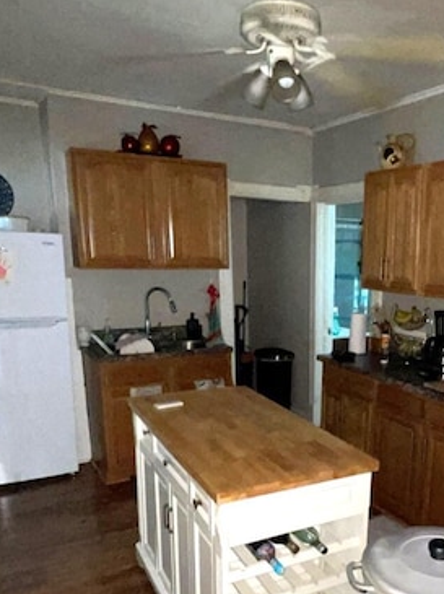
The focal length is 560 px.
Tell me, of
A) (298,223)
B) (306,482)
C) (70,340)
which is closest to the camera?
(306,482)

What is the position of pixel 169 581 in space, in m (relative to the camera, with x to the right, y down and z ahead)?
(-0.22, 1.25, 2.37)

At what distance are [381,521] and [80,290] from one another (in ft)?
8.83

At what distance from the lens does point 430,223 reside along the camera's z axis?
3.15 m

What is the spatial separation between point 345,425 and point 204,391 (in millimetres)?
1182

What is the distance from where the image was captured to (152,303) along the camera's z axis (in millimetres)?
4615

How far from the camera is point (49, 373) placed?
13.2 ft

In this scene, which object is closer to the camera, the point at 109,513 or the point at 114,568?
the point at 114,568

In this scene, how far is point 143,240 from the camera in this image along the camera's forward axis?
4183 millimetres

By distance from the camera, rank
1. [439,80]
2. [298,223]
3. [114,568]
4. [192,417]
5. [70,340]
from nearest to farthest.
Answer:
1. [192,417]
2. [114,568]
3. [439,80]
4. [70,340]
5. [298,223]

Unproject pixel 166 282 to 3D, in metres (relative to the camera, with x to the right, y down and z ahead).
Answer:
(-0.38, -0.07, 4.64)

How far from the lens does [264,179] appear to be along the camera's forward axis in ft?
15.8

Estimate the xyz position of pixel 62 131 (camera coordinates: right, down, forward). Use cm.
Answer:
(-99, -103, 427)

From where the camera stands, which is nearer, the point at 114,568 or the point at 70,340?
the point at 114,568

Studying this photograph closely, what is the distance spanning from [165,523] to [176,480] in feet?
1.13

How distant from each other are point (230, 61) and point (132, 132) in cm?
130

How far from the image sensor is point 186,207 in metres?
4.27

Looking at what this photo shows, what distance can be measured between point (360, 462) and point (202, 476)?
532 millimetres

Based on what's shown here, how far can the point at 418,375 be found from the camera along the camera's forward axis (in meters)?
3.11

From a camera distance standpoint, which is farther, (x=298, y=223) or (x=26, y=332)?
(x=298, y=223)

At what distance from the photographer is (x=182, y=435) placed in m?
2.16

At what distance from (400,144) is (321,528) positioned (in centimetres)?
256

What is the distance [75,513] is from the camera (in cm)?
351
